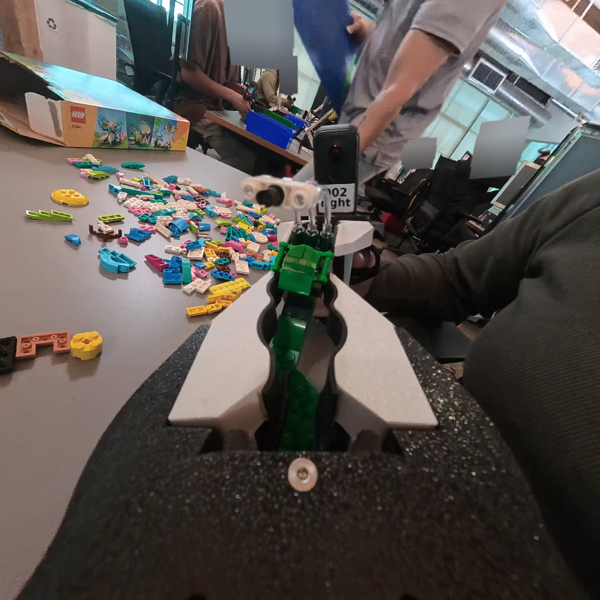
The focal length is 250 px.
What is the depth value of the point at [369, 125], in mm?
756

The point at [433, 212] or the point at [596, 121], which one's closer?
point at [433, 212]

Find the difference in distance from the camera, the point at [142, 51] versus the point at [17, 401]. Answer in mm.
1407

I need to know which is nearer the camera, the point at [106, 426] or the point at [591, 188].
point at [106, 426]

